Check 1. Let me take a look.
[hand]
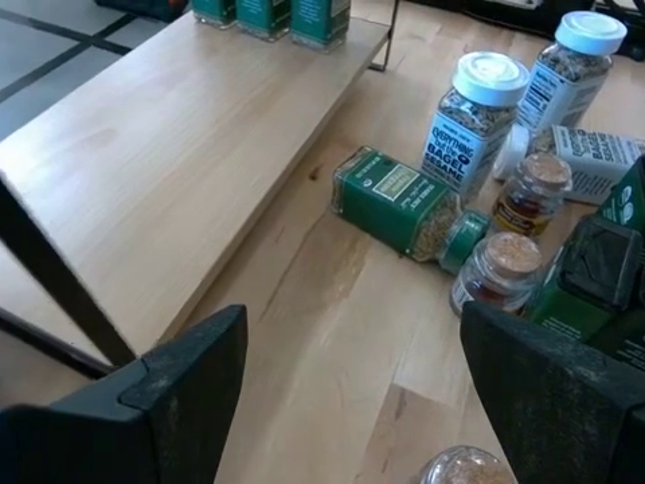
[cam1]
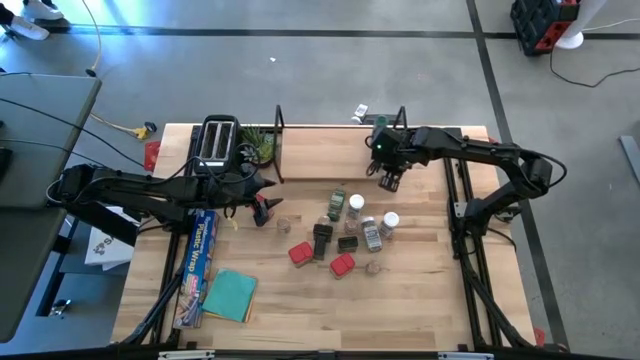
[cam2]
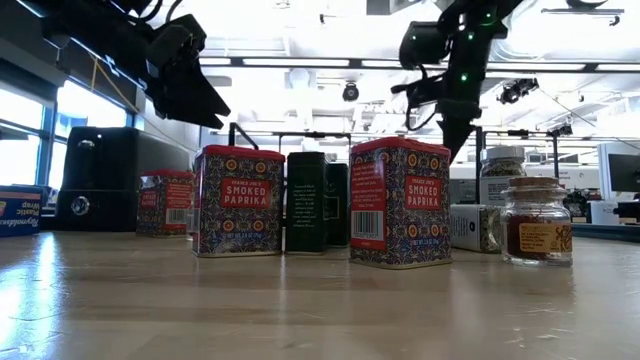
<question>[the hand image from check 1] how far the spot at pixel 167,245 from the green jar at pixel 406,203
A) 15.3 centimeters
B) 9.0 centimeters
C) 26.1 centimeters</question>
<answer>A)</answer>
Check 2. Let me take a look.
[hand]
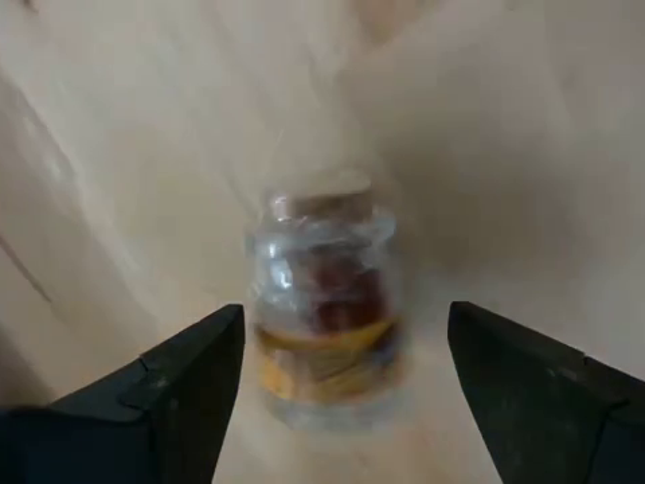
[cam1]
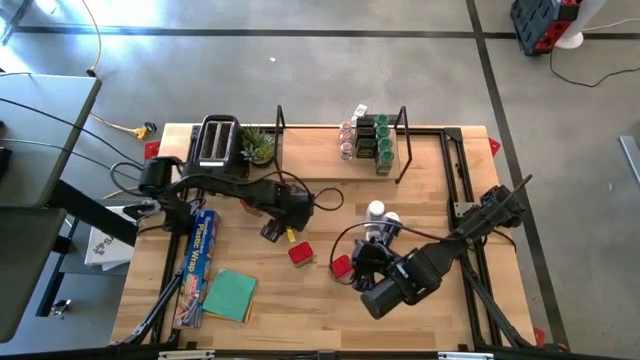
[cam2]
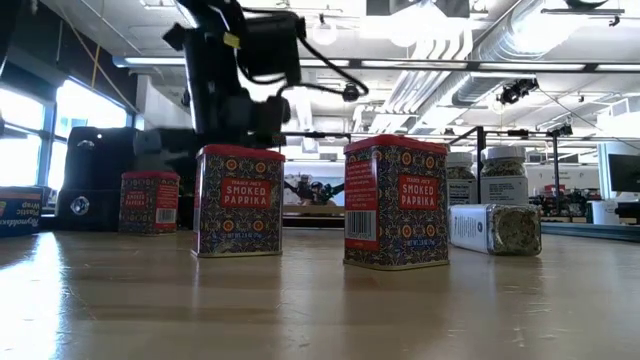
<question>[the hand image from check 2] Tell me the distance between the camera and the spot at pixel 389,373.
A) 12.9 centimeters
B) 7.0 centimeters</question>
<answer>A)</answer>
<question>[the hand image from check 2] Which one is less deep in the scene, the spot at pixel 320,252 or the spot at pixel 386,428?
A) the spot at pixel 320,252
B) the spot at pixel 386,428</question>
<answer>A)</answer>
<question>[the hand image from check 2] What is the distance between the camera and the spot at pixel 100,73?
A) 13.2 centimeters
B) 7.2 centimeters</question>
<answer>A)</answer>
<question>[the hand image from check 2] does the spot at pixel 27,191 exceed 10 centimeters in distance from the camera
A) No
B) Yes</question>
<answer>B)</answer>
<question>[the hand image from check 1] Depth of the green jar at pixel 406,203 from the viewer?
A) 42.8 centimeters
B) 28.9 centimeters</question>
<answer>B)</answer>
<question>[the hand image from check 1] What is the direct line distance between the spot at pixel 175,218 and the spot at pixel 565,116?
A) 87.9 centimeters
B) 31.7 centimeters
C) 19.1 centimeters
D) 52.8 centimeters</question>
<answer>B)</answer>
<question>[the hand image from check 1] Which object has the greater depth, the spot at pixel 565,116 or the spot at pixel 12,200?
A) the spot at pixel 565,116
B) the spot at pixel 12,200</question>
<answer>A)</answer>
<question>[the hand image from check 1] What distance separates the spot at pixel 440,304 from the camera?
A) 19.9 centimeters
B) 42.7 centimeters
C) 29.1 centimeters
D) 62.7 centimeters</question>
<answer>C)</answer>
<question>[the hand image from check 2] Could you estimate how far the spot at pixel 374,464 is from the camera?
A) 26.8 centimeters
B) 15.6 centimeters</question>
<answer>B)</answer>
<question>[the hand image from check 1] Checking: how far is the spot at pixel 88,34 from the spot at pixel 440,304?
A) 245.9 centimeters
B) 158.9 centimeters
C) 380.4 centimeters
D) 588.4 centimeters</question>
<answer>A)</answer>
